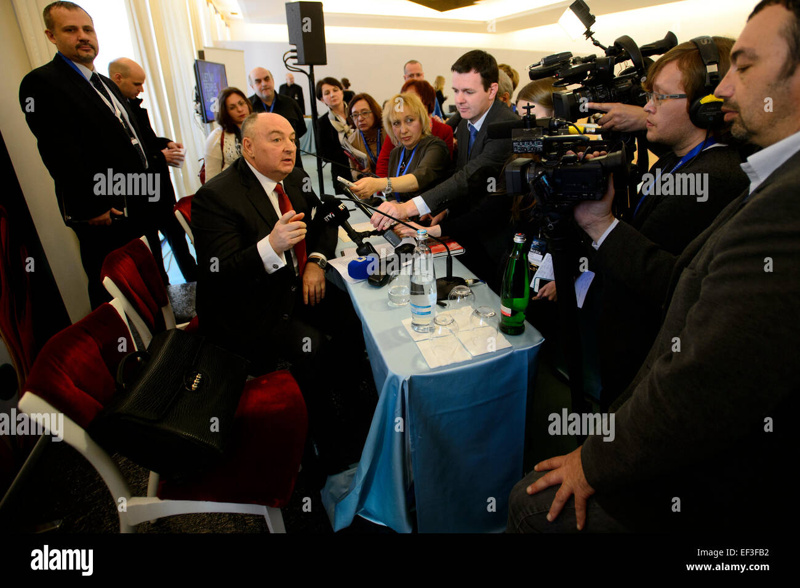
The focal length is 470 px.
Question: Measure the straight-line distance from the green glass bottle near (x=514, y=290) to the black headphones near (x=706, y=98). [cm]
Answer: 60.5

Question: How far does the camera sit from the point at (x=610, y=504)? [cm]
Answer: 88.6

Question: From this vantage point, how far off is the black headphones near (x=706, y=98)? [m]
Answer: 1.055

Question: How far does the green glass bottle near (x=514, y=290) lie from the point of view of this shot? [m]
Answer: 1.232

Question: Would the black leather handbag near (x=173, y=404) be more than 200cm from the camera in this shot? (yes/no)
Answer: no

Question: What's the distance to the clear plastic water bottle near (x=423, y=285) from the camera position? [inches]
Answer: 50.8

